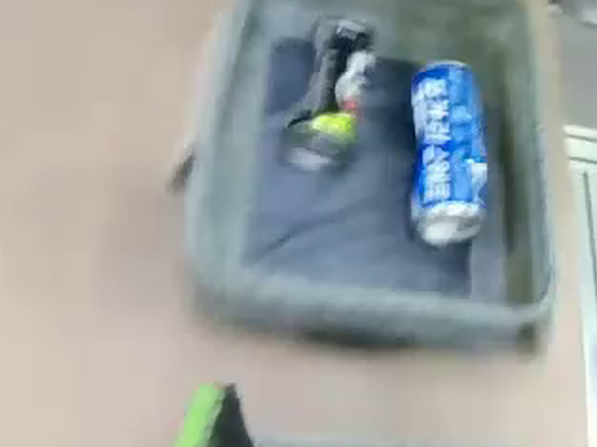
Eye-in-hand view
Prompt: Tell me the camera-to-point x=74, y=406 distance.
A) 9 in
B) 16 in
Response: B

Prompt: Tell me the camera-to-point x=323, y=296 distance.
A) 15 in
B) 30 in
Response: A

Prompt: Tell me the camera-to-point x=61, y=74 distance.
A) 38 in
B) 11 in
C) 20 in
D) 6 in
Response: C

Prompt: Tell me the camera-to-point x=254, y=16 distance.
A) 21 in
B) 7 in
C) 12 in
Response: A

